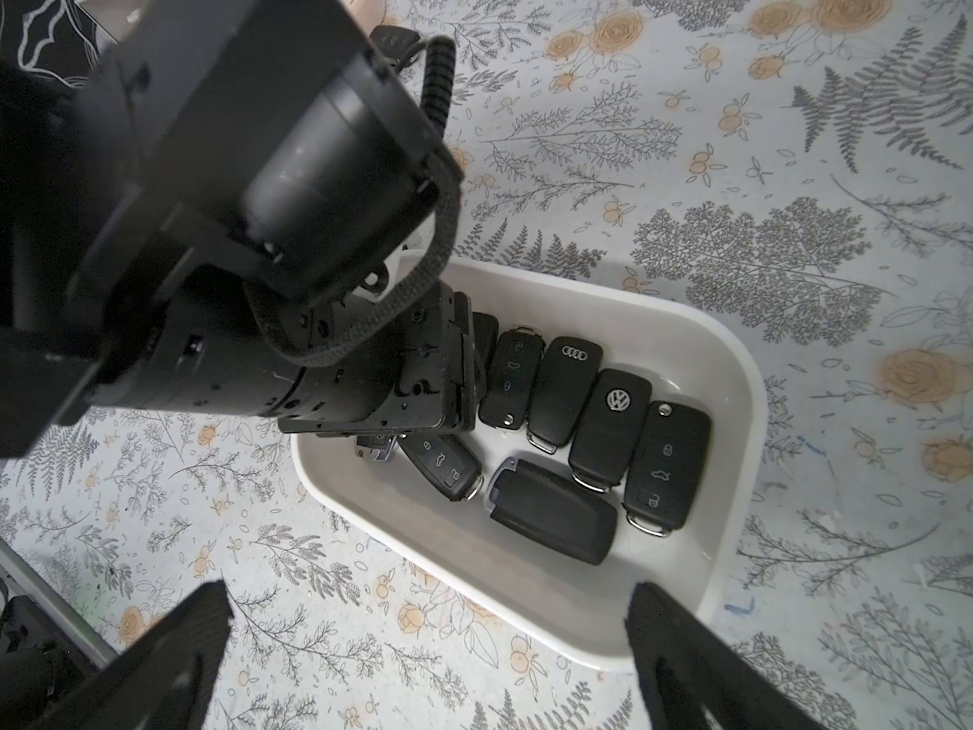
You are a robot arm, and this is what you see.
Compared with the car key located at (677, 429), the jaws are further to the left in the image.
Direction to move the gripper sideways, away from the shallow white rectangular storage box located at (562, 599): left.
The vertical direction in the picture that takes the shallow white rectangular storage box located at (562, 599) to the car key is up.
